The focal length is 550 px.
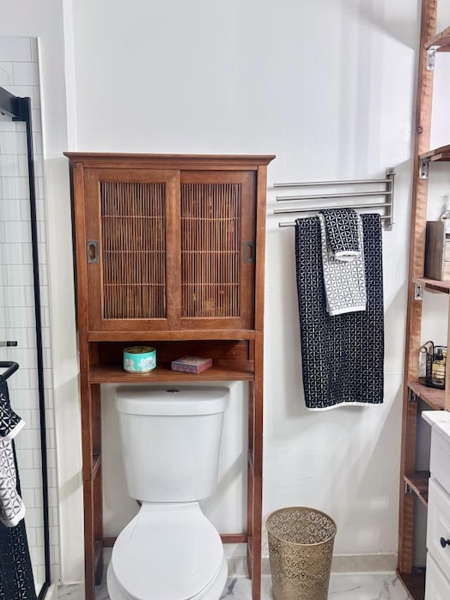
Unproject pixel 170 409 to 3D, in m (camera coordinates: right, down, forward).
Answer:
(-0.19, 0.38, 1.95)

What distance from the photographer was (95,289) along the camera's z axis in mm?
1867

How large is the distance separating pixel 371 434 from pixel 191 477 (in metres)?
0.75

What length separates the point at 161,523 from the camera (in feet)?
6.19

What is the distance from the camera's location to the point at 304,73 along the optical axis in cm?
202

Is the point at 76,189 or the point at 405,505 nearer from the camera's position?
the point at 76,189

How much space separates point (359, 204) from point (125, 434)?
122 cm

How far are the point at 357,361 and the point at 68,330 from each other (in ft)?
3.54

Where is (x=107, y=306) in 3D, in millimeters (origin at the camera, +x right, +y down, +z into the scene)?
(-400, 20, 1888)

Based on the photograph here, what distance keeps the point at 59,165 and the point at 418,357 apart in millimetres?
1524

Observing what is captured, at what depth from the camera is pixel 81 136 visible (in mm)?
1998

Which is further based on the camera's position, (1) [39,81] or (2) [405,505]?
(2) [405,505]

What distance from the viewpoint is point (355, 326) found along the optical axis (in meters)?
2.07

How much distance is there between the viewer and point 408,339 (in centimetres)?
215

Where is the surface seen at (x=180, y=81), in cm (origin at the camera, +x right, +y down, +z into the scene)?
(-16, -79, 199)

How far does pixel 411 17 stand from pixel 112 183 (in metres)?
1.26

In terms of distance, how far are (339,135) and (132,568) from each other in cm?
163

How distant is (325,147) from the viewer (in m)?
2.06

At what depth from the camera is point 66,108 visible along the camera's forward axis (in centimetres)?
190

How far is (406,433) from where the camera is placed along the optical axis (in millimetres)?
2179
